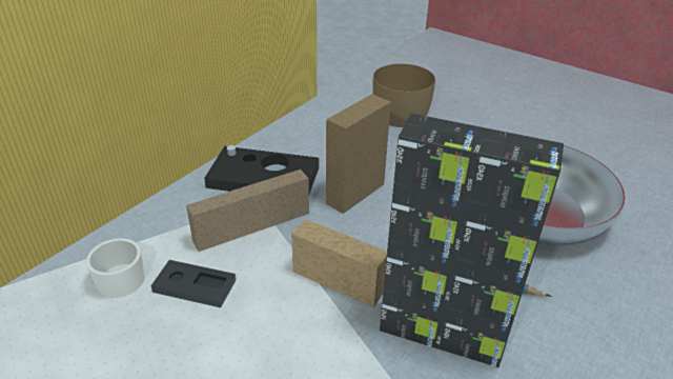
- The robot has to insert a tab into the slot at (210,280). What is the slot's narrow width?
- ~0.7 inches
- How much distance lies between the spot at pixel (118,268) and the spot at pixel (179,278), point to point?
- ~3.0 inches
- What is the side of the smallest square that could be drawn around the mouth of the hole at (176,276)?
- ~0.6 inches
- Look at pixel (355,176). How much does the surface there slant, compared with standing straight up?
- ~0°
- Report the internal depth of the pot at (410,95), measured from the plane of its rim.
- ~2.5 inches
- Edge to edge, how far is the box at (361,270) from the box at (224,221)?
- ~2.8 inches
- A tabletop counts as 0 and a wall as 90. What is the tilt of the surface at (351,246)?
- ~0°
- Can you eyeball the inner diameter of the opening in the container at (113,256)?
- ~2.0 inches
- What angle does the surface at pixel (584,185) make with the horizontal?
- ~46°
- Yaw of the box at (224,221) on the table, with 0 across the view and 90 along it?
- ~30°
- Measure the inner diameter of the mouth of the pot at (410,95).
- ~3.9 inches
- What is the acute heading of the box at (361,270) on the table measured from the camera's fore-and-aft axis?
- ~61°
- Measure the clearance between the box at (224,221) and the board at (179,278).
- ~1.2 inches
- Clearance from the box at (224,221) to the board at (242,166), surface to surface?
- ~0.3 inches
